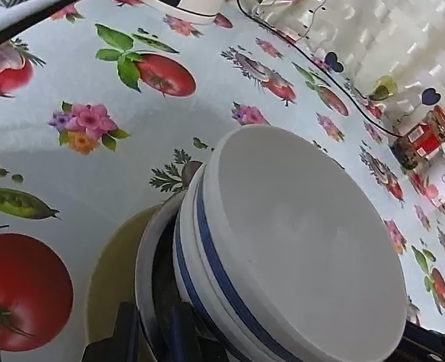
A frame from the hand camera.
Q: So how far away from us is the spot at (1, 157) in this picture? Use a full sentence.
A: In camera coordinates, the spot at (1, 157) has a depth of 18.7 centimeters.
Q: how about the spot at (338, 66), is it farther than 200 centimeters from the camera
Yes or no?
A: No
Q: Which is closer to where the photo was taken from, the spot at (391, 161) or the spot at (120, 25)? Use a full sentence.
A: In this photo, of the spot at (391, 161) and the spot at (120, 25), the one closer to the camera is the spot at (120, 25).
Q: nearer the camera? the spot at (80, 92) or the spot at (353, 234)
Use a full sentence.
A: For the spot at (80, 92) versus the spot at (353, 234), closer to the camera is the spot at (353, 234).
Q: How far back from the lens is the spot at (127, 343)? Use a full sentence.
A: In camera coordinates, the spot at (127, 343) has a depth of 8.5 centimeters.
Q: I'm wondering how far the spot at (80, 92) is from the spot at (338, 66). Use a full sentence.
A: The real-world distance between the spot at (338, 66) and the spot at (80, 92) is approximately 57.2 centimeters.
